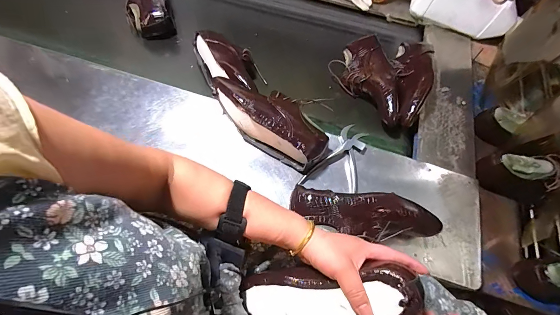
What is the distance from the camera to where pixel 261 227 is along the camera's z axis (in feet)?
1.204

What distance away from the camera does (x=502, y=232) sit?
0.618 m

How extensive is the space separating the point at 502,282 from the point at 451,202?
7.59 inches

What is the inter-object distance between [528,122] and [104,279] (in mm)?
824

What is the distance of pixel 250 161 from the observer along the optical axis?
23.25 inches

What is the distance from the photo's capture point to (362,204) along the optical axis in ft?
1.546

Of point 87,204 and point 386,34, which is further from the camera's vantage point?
point 386,34

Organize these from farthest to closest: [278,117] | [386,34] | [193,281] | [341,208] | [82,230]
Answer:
[386,34] → [278,117] → [341,208] → [193,281] → [82,230]

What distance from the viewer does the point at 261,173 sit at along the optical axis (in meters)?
0.583

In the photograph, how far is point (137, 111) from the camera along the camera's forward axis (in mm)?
621

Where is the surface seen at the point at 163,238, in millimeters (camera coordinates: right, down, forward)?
(-105, 73, 254)

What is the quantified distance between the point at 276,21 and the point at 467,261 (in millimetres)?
764

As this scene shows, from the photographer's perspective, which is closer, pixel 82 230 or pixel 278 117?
pixel 82 230

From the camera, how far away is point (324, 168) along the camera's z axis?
1.944 ft

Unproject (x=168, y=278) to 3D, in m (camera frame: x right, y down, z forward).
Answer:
(-0.090, 0.098, 0.229)

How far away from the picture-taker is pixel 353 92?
706 millimetres

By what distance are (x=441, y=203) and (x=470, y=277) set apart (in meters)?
0.138

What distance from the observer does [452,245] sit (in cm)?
52.8

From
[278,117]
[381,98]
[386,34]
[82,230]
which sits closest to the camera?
[82,230]

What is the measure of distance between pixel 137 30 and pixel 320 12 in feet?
1.728

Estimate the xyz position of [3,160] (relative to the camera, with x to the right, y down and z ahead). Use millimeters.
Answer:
(-146, 2, 149)

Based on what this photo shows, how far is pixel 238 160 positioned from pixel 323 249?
0.296 metres

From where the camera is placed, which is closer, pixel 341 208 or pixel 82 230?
pixel 82 230
